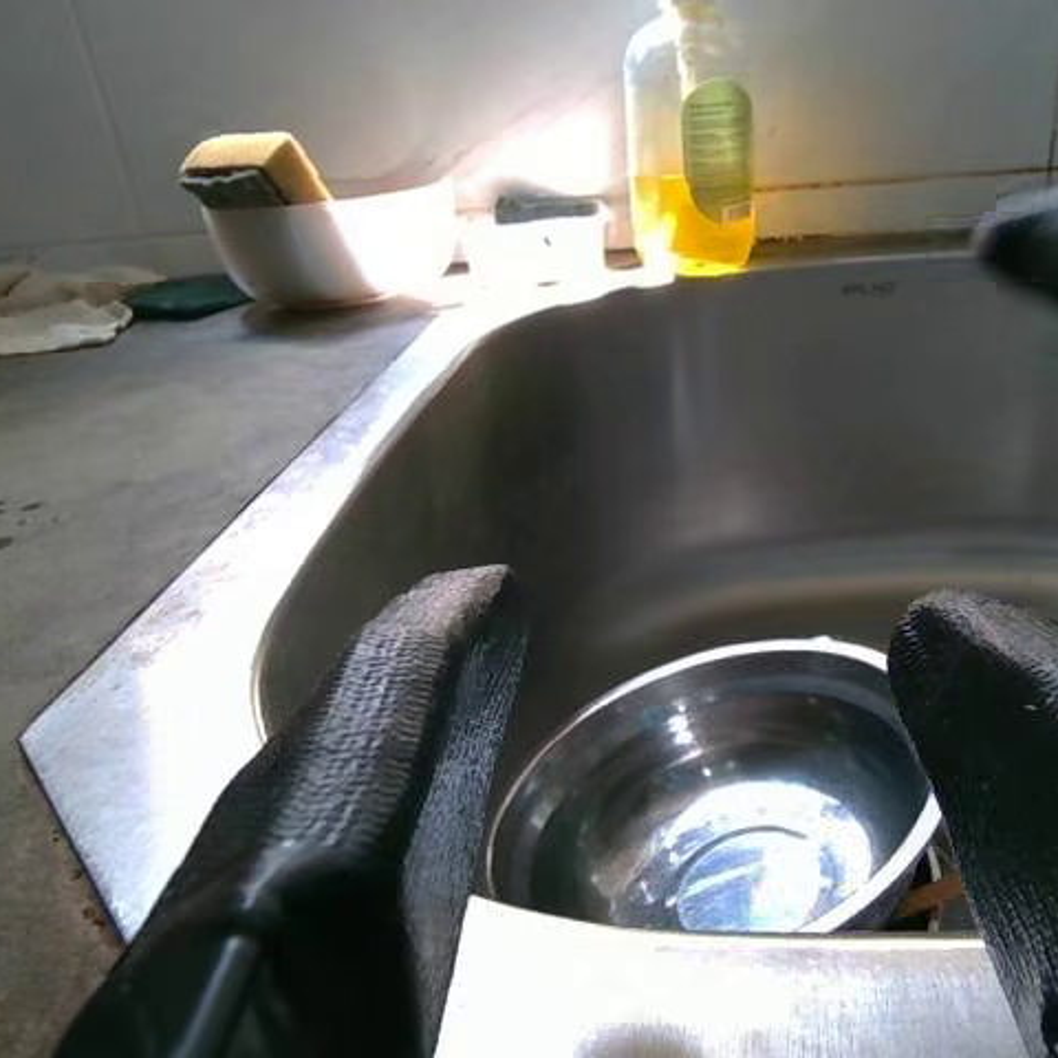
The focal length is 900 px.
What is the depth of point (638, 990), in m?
0.10
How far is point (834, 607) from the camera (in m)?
0.52
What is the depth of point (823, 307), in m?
0.51
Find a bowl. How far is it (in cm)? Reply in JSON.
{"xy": [342, 252], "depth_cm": 45.6}
